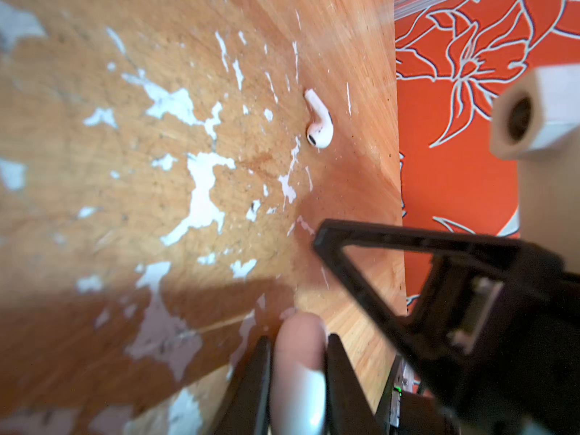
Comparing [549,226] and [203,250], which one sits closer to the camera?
[203,250]

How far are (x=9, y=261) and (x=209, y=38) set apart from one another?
8.0 cm

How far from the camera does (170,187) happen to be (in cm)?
7.2

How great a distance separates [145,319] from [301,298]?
8.4 cm

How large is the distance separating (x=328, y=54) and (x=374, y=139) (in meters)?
0.16

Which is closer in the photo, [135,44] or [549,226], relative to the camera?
[135,44]

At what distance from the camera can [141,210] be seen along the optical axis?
0.211 ft

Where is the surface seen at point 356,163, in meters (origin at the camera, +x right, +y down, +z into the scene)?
(0.067, -0.051, 0.241)

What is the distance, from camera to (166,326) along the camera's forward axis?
0.07 meters

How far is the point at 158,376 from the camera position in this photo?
0.07 meters

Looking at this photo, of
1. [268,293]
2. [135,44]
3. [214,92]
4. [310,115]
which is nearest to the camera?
[135,44]

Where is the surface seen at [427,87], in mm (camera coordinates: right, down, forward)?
(345, -304, 594)

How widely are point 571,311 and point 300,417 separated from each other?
94 millimetres

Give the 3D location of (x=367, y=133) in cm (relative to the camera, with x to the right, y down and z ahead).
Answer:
(9.2, -9.3, 28.5)

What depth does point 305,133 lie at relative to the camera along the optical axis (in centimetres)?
14.6

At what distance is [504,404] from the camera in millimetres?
77

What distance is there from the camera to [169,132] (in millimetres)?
71

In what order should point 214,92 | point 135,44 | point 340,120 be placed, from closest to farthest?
point 135,44 < point 214,92 < point 340,120

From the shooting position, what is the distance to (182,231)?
75 millimetres

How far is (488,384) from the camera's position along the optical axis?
0.277 feet

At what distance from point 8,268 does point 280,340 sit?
0.241ft

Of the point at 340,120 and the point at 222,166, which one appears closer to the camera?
the point at 222,166
